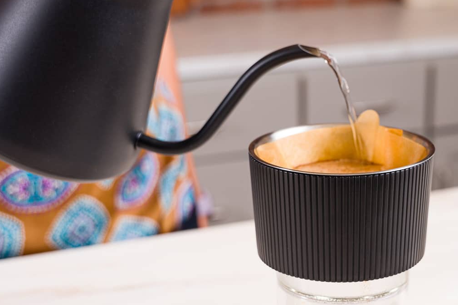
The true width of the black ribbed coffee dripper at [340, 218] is 91 millimeters.
